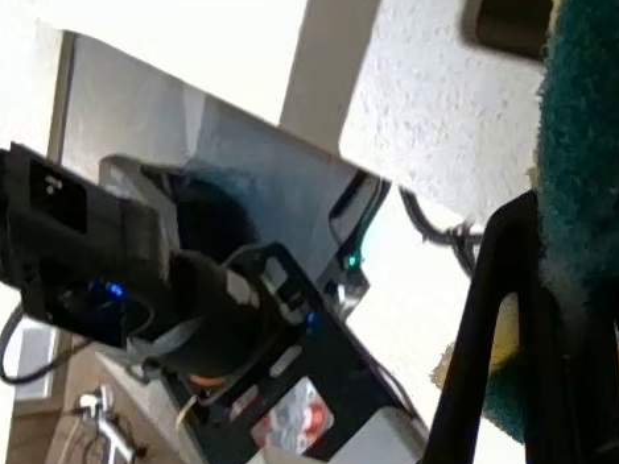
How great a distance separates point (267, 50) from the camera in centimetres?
68.5

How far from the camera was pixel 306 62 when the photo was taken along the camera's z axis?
25.24 inches

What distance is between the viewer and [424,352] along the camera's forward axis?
1.76 meters

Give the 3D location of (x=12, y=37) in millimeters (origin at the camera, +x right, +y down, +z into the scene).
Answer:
(-380, -254, 1217)

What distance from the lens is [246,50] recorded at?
71.2cm

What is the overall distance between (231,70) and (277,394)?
270mm

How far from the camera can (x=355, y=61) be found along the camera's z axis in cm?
59.4

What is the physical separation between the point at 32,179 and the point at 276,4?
0.23 meters

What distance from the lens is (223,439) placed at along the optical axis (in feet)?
2.21

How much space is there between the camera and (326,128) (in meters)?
0.62

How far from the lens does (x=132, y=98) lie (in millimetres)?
2893

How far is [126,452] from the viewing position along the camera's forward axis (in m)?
2.91

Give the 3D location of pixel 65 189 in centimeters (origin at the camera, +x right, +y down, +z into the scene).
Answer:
(-14.8, -2.6, 56.9)

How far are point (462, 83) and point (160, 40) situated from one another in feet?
1.38

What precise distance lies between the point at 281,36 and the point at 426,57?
164mm

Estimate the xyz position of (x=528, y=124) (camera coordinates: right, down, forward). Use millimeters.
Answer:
(121, -60, 461)

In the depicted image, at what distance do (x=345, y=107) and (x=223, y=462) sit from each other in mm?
286
